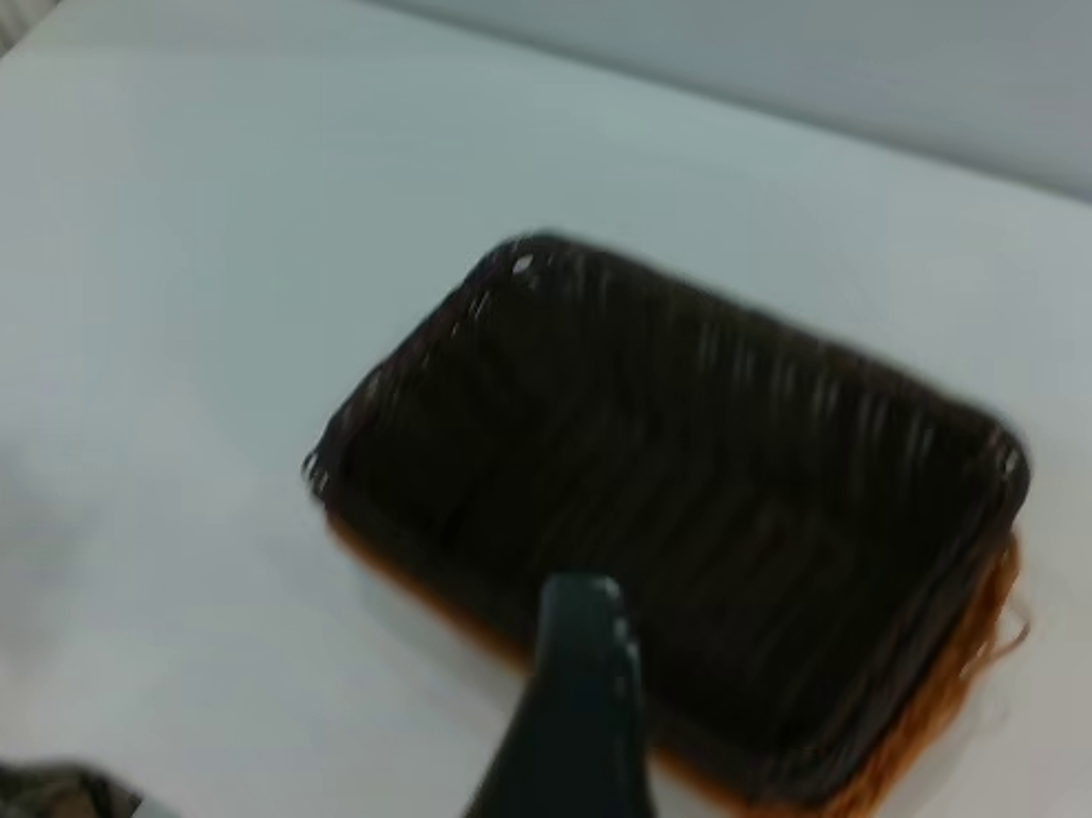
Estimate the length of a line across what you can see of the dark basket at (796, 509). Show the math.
Physical span ≈ 29.7 cm
Edge pixels: (434, 315), (933, 654)
Span in pixels = √((933 − 434)² + (654 − 315)²) = 603 px
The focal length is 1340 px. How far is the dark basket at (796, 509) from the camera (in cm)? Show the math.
Distance from the camera = focal length × physical span ÷ span in pixels = 1340 × 29.7 ÷ 603 = 66.0 cm
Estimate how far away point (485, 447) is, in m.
0.77
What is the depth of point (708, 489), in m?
0.74
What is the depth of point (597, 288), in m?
0.71
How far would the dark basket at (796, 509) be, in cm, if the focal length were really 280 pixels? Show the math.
Distance from the camera = focal length × physical span ÷ span in pixels = 280 × 29.7 ÷ 603 = 13.8 cm
